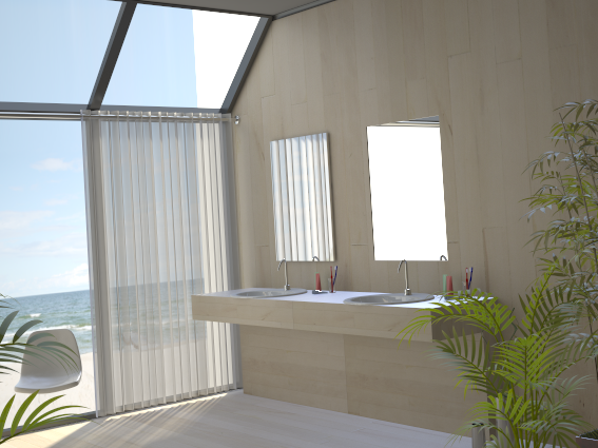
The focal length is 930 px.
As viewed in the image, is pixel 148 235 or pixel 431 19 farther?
pixel 148 235

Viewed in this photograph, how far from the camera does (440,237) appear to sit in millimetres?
5537

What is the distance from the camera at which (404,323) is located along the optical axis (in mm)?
5049

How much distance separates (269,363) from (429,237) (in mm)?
1780

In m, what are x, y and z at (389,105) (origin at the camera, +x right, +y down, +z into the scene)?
(0.57, -0.74, 5.82)

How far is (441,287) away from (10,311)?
12.1 meters

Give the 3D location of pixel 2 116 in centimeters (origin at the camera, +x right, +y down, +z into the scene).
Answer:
(-188, -69, 608)

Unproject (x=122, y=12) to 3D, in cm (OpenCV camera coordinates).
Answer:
(-114, -138, 610)

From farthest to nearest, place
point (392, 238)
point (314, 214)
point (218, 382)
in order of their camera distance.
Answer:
point (218, 382) → point (314, 214) → point (392, 238)

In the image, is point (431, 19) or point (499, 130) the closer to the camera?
point (499, 130)

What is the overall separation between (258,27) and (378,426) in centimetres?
298

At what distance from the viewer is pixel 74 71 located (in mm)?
16580

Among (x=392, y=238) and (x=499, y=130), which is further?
(x=392, y=238)

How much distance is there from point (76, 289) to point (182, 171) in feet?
33.7

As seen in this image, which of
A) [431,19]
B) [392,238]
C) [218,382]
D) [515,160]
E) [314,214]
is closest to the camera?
[515,160]

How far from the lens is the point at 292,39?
657cm

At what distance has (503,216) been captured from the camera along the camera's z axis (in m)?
5.13

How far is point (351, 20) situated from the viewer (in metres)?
6.06

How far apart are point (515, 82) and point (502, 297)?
1196mm

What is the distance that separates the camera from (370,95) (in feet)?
19.5

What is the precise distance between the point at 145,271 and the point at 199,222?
565mm

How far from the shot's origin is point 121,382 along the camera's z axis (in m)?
6.54

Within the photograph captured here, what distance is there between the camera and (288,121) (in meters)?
6.66
